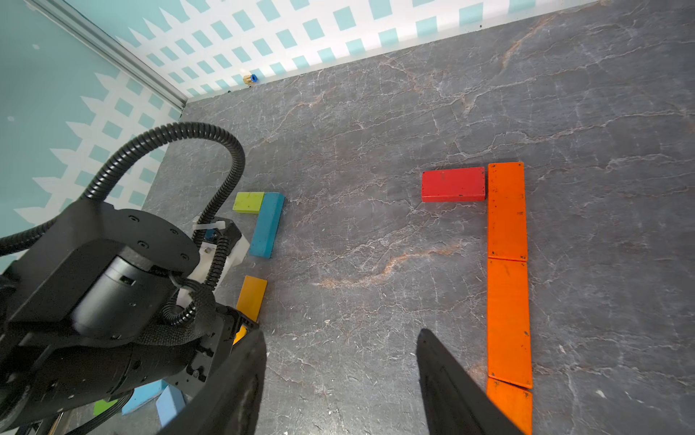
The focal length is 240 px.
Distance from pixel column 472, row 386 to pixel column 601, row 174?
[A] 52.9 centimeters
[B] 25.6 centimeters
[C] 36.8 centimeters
[B]
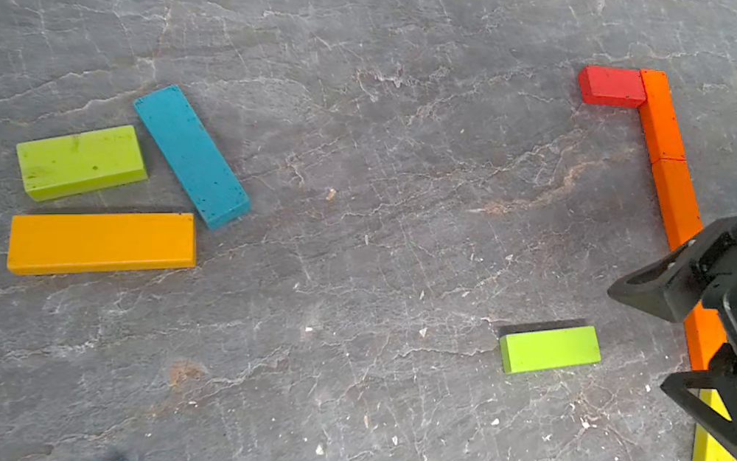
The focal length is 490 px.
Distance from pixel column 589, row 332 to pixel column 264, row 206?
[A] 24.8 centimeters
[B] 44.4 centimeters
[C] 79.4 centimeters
[A]
